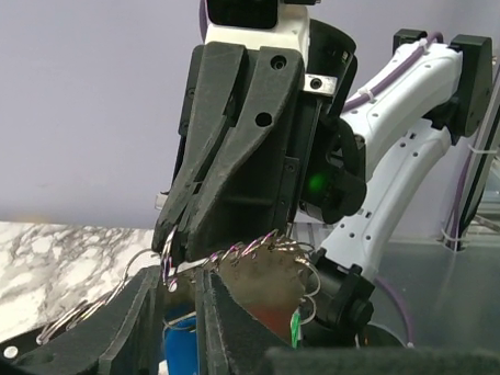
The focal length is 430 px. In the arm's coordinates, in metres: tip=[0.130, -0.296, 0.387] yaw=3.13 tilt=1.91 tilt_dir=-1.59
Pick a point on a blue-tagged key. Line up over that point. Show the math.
Blue-tagged key: pixel (179, 340)
Spot straight below the gripper: (181, 299)
Error right in the image ≈ -0.002 m
Error up in the image ≈ -0.006 m
Image right, in the arm's axes = (cos(yaw), sin(yaw)) = (cos(3.13), sin(3.13)) = (-1.000, 0.012)
Image up, in the arm's axes = (-sin(yaw), cos(yaw)) = (-0.012, -1.000)
Move = error right × image right + error up × image up = -0.002 × (-1.000, 0.012) + (-0.006) × (-0.012, -1.000) = (0.002, 0.006) m
New position = tip + move = (0.130, -0.296) + (0.002, 0.006) = (0.132, -0.290) m
Length of the move = √(0.002² + 0.006²) = 0.006 m
Lined up already (within 0.02 m)? 0.006 < 0.02, so yes
